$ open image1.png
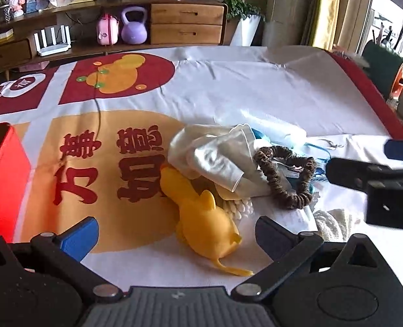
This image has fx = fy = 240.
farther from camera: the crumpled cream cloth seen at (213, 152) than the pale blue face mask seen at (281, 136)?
no
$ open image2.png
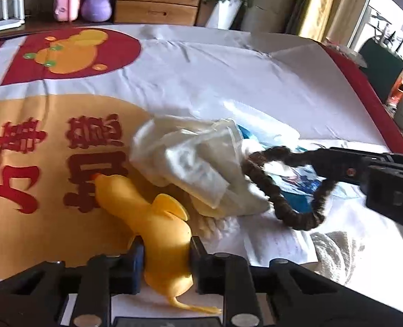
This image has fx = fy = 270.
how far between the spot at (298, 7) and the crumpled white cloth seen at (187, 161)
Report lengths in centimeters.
177.0 cm
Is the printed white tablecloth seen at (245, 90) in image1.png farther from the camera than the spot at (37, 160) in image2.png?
yes
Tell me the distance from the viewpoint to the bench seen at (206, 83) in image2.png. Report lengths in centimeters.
37.1 cm
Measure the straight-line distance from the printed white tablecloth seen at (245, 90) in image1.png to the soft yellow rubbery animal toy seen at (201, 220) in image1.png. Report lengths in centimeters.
30.3 cm
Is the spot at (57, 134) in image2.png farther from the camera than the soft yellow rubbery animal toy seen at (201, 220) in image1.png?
yes
